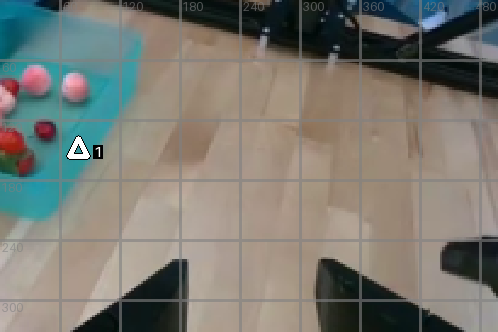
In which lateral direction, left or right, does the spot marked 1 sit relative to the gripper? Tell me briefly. Left, as far as I can tell.
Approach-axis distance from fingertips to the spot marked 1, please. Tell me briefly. 29.8 cm more.
